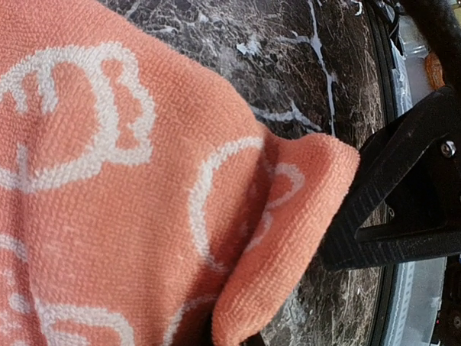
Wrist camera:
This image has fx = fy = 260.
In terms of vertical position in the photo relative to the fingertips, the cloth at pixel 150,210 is further up.
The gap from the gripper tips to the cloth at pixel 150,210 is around 0.06 m.
